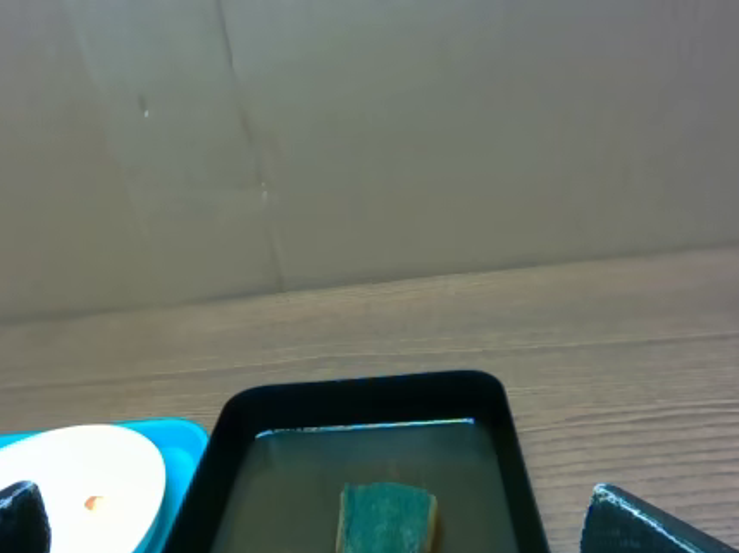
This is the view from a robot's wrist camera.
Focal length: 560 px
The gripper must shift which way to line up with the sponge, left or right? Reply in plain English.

For alignment with the sponge, the direction of travel is right.

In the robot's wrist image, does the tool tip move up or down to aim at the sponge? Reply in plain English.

To point straight at the sponge, the robot's hand shifts in its camera picture down.

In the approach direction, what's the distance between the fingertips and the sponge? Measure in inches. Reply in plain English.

The forward offset of the sponge from the gripper's fingertips along the gripper's pointing direction is 5.2 inches.

